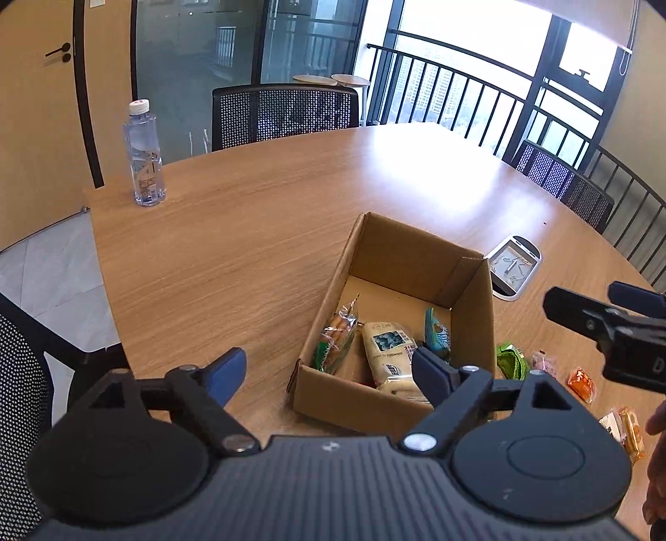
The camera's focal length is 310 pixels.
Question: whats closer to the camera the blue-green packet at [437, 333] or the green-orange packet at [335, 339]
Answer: green-orange packet

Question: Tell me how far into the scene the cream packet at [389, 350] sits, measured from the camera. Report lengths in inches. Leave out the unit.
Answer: 10.8

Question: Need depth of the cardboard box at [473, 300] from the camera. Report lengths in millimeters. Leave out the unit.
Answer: 329

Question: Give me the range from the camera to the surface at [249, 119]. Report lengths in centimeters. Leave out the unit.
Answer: 77.3

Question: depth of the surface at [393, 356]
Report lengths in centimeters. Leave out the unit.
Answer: 26.6

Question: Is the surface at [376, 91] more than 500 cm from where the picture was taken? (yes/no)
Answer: no

